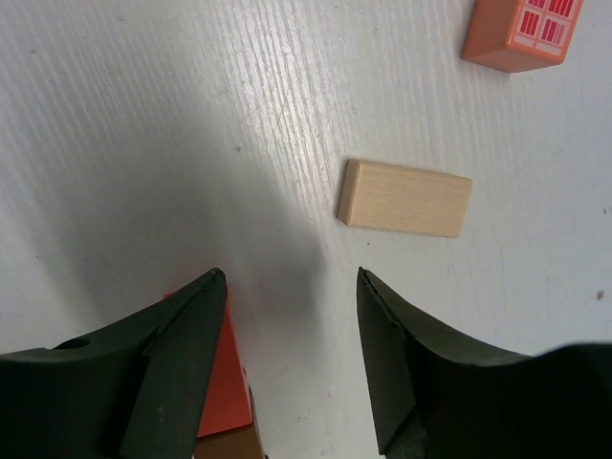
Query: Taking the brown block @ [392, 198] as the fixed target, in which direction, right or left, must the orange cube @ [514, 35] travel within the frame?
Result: left
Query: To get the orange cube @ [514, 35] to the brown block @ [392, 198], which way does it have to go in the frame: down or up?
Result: down
